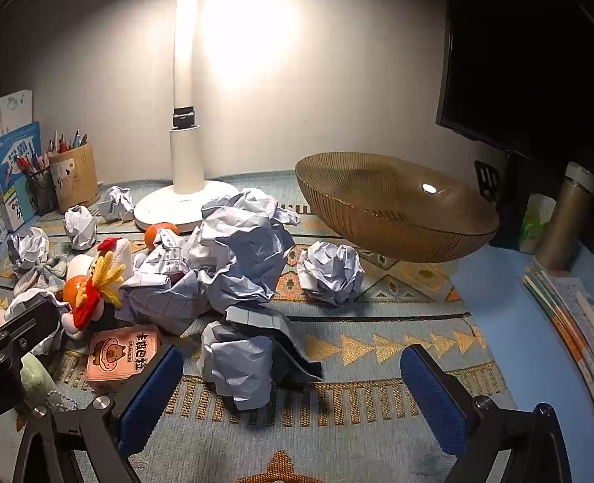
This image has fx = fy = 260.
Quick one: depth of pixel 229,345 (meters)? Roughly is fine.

Roughly 0.12 meters

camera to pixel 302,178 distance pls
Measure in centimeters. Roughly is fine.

Roughly 33 centimeters

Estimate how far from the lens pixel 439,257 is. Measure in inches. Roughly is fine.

Roughly 9 inches

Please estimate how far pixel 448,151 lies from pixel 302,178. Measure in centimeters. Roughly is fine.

Roughly 30 centimeters

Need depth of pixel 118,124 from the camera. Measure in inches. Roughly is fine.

Roughly 15 inches

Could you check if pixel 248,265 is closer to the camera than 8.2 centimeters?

No

